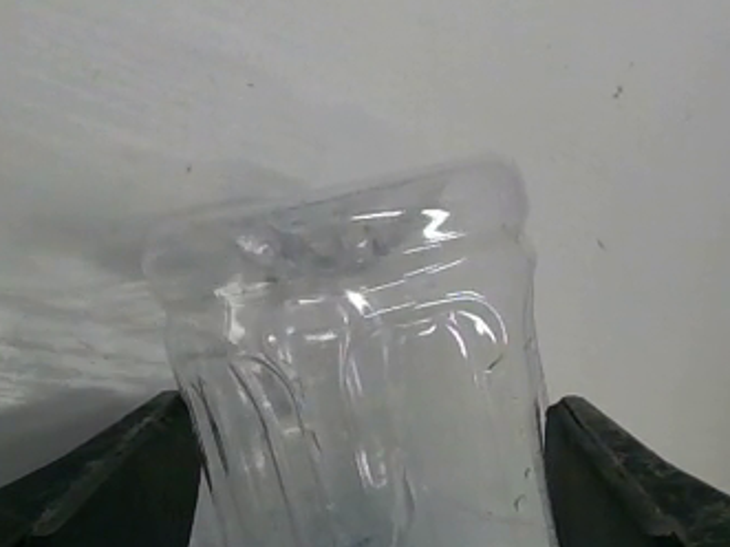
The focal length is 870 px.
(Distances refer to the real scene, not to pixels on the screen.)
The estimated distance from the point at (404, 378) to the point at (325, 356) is 2 centimetres.
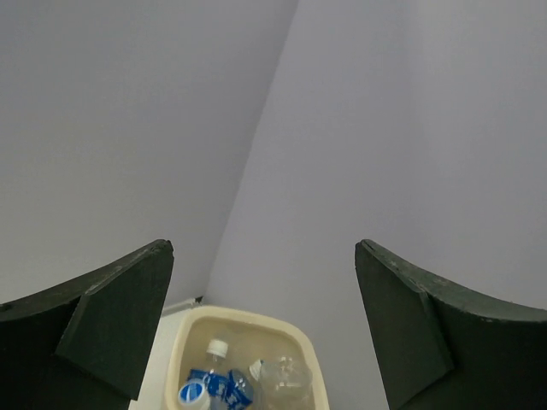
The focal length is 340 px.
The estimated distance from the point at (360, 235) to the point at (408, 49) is 34 centimetres.
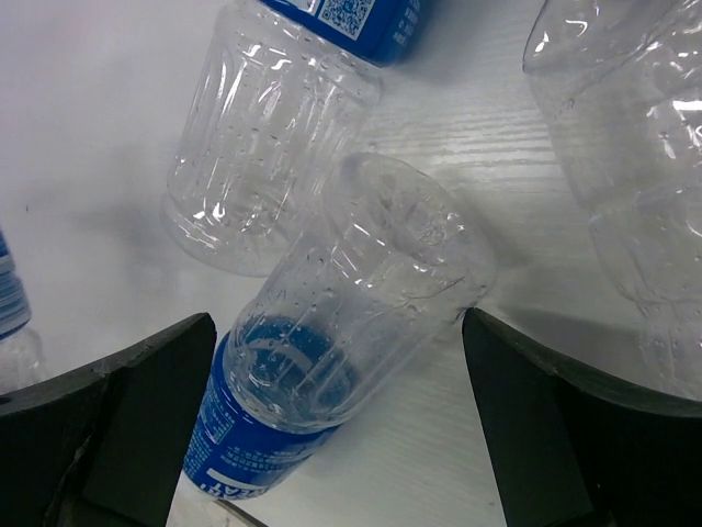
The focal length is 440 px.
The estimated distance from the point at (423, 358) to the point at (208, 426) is 9 centimetres.
